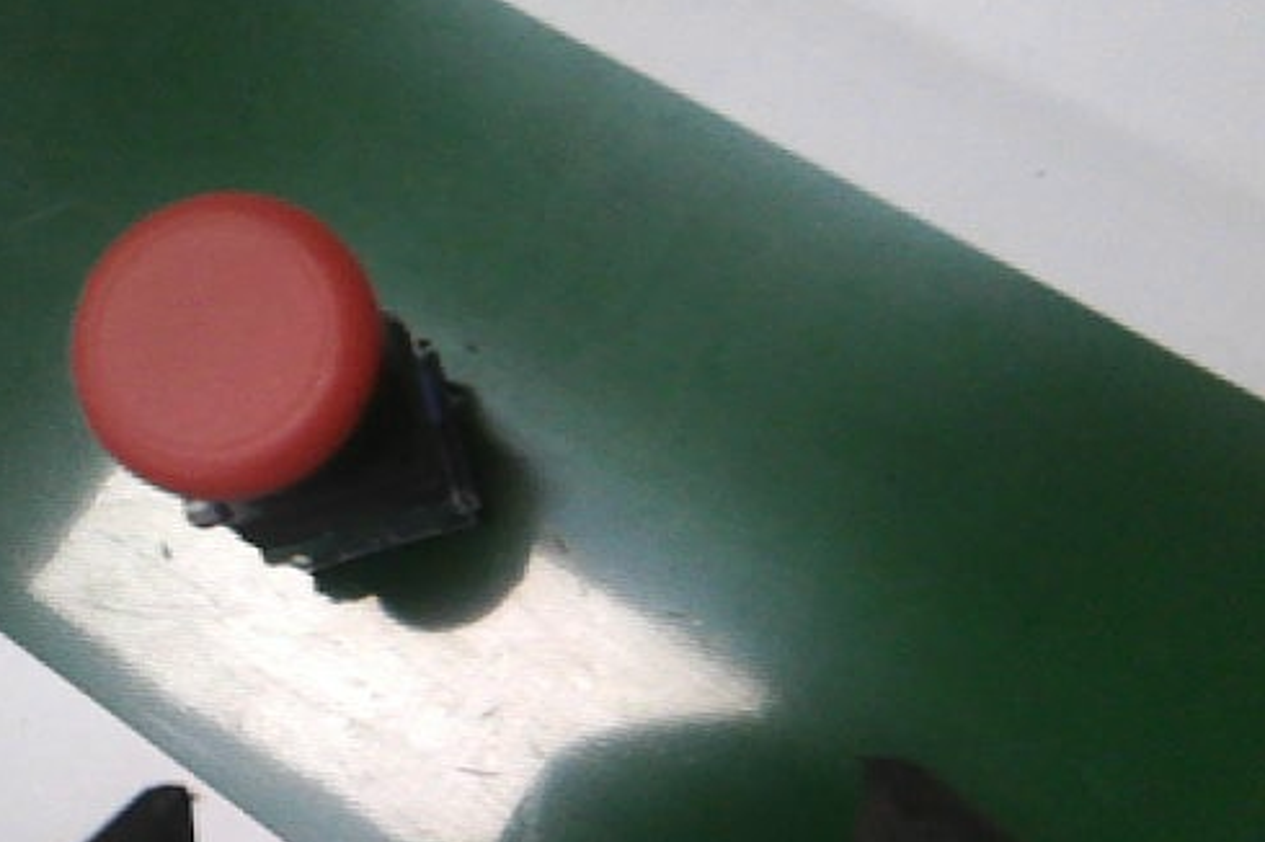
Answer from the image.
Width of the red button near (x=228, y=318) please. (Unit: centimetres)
2.8
